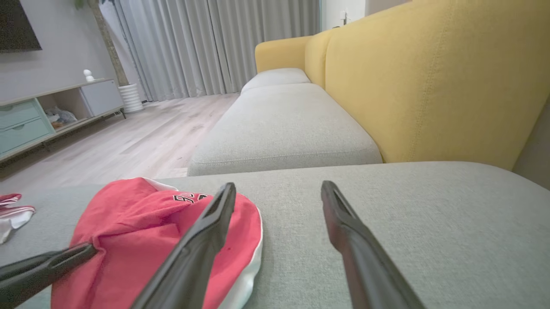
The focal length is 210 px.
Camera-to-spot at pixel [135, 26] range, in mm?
3114
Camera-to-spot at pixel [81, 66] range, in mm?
2430
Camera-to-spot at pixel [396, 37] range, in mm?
519
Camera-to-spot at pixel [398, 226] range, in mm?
258
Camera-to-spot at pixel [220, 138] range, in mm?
660
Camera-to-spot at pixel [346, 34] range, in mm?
964
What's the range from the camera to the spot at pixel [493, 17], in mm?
358
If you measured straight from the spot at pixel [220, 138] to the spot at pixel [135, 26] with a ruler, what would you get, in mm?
3780
